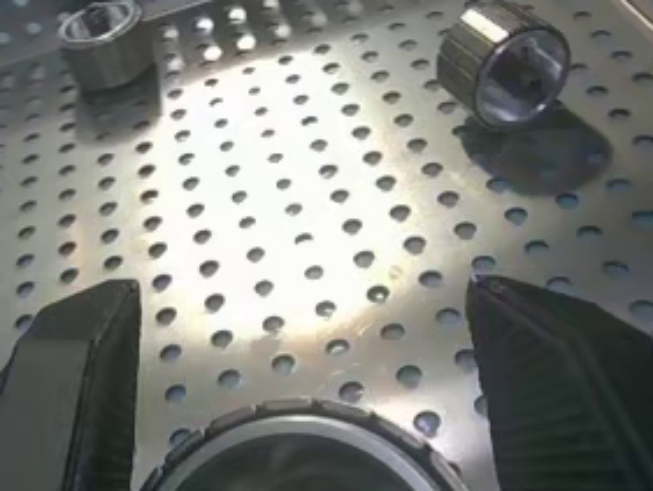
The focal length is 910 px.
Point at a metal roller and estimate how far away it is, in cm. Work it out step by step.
Location: (507, 63)
Opposite edges: (458, 17), (549, 107)
Size in the image = √((549 − 458)² + (107 − 17)²) = 128 px
Physical size ≈ 3.9 cm
Distance = focal length × physical size ÷ size in the image = 910 × 3.9 ÷ 128 = 27.7 cm
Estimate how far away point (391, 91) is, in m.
0.311
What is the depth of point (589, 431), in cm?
7.3
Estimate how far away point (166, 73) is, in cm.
36.3
